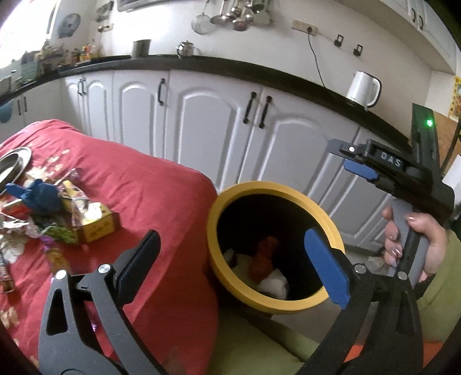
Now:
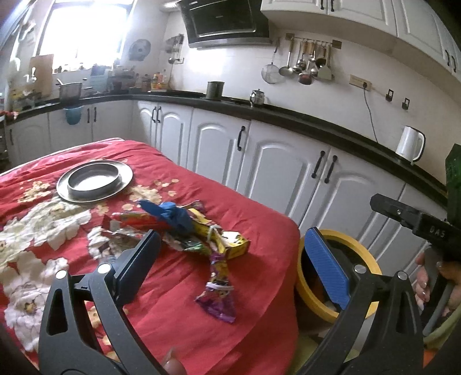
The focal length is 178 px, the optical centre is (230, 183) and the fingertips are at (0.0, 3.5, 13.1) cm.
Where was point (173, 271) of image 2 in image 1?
[43, 263]
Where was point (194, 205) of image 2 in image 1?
[70, 176]
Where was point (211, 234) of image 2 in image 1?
[74, 209]
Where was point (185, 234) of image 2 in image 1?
[50, 215]
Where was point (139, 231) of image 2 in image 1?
[18, 221]
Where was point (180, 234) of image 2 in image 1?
[44, 216]
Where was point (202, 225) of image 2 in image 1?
[67, 200]
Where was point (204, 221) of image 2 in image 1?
[73, 194]
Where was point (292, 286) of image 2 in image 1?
[201, 268]
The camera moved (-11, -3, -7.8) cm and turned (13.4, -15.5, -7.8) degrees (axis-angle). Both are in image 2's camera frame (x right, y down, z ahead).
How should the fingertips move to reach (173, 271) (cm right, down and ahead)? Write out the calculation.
Same point in image 1: (43, 263)
Lens distortion: too large to triangulate
Estimated depth ≈ 20.1 cm
Right of the camera ≈ -7.4 cm
Down from the camera ≈ 11.4 cm
From the fingertips = (right, down, depth) - fingertips = (-7.4, 11.4, 20.1) - (0.0, 3.5, 13.1) = (-7.4, 7.9, 7.0) cm
Is that point where the fingertips would close? no
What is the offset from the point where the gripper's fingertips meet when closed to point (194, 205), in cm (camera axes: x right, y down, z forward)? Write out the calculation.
Same point in image 1: (70, 176)
Lens distortion: too large to triangulate
Estimated depth ≈ 31.4 cm
Right of the camera ≈ -6.6 cm
Down from the camera ≈ 3.9 cm
From the fingertips = (right, down, depth) - fingertips = (-6.6, 3.9, 31.4) - (0.0, 3.5, 13.1) = (-6.6, 0.4, 18.3) cm
Is that point where the fingertips would close? no
